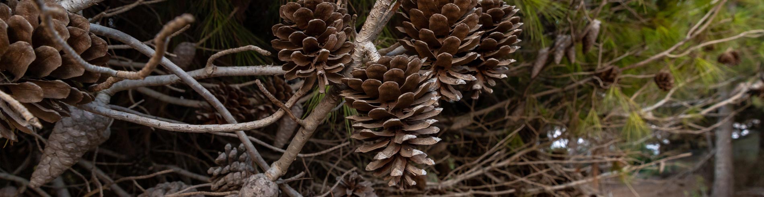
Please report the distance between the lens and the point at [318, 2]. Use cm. 38.2cm
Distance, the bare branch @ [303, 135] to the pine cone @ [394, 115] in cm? 9.2cm
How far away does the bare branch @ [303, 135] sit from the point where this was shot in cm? 42.0cm
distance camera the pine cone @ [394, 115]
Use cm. 37.1cm
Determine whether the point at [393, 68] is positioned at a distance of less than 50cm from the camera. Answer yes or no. yes
